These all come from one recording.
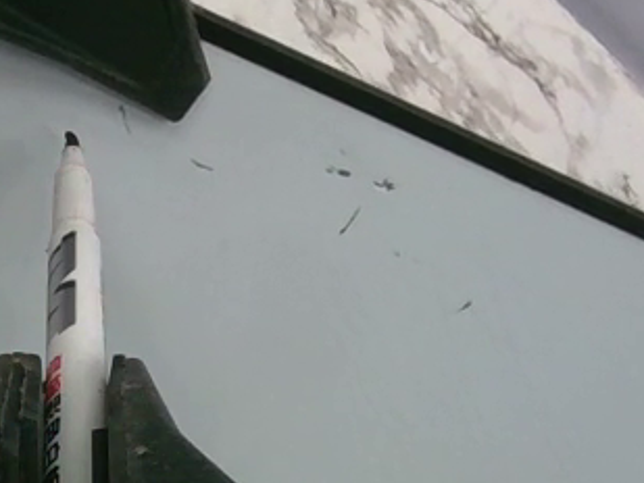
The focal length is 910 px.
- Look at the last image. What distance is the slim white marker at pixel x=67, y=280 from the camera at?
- 152 millimetres
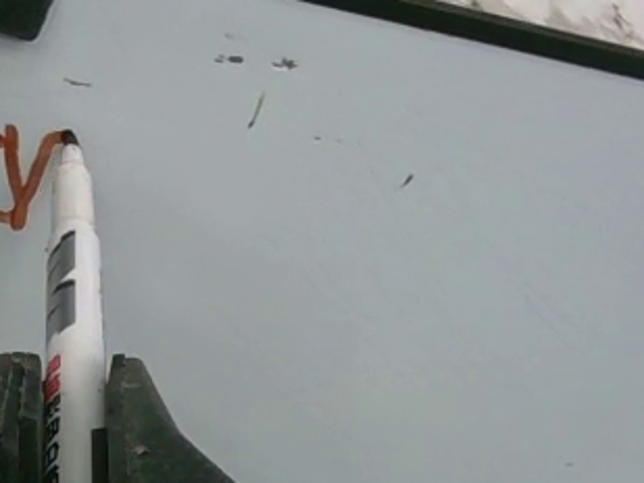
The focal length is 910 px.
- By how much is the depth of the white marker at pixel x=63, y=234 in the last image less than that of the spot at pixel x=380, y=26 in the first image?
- 368 millimetres
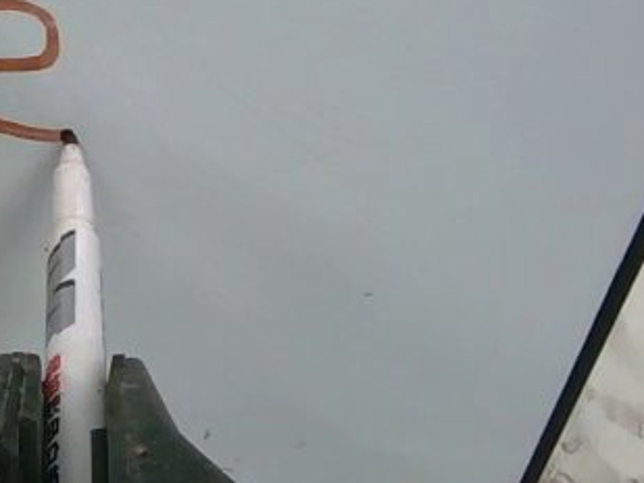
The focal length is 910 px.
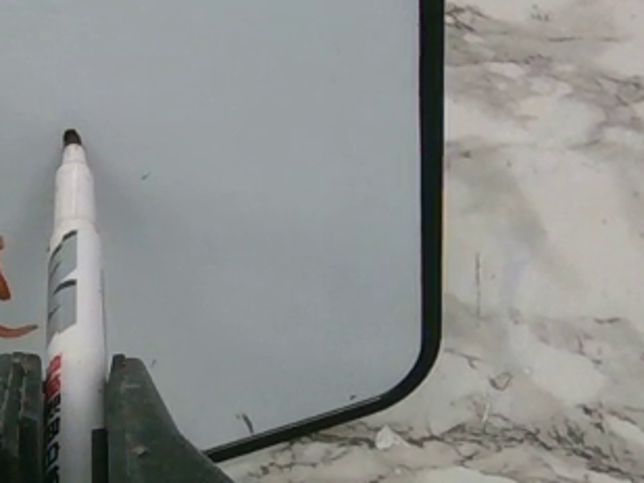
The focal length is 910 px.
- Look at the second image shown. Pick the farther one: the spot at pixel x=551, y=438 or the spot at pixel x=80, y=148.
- the spot at pixel x=551, y=438
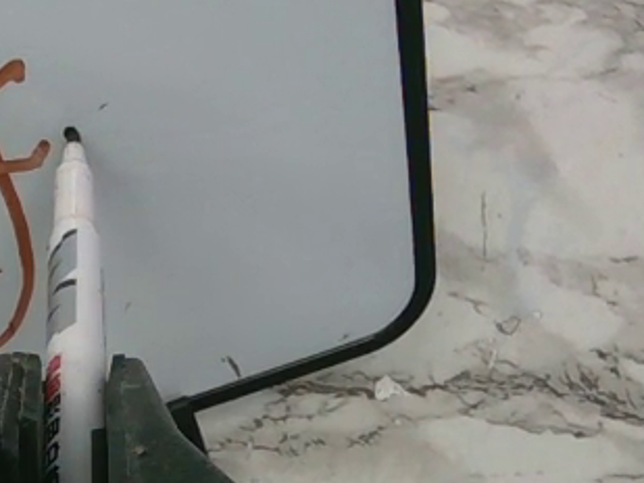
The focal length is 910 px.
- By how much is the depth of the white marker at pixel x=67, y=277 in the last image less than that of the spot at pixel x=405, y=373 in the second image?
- 95 millimetres
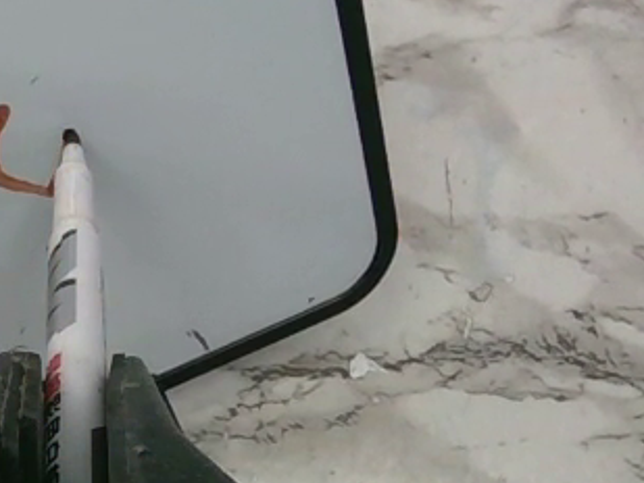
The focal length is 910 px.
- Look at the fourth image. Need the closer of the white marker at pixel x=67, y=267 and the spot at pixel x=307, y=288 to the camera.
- the white marker at pixel x=67, y=267
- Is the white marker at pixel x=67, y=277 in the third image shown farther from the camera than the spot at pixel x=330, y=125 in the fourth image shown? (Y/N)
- N
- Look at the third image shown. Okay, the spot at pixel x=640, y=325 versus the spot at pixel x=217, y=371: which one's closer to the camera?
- the spot at pixel x=217, y=371
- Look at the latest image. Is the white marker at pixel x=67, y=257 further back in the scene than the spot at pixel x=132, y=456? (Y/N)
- Y
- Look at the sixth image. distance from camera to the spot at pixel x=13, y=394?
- 115 millimetres
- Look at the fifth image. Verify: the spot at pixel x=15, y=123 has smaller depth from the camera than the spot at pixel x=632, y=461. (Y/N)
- Y
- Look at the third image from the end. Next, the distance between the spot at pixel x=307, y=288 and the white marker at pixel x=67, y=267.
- 93 millimetres
